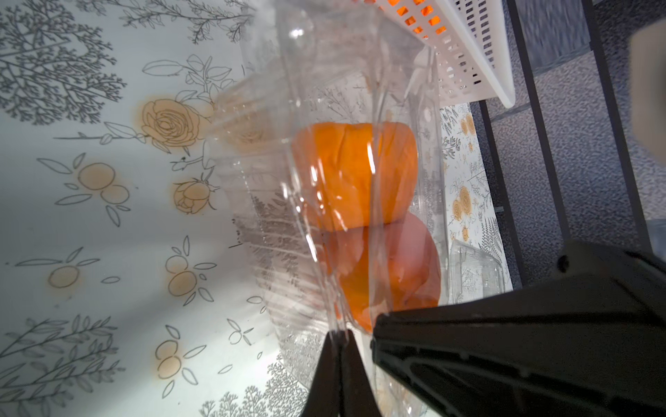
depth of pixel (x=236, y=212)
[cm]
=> 14.3 cm
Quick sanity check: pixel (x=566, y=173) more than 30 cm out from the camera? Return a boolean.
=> true
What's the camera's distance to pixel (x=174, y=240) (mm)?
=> 124 mm
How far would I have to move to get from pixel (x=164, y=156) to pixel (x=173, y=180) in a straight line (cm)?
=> 1.3 cm
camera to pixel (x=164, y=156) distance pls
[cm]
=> 12.7 cm
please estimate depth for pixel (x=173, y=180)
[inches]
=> 5.1 in
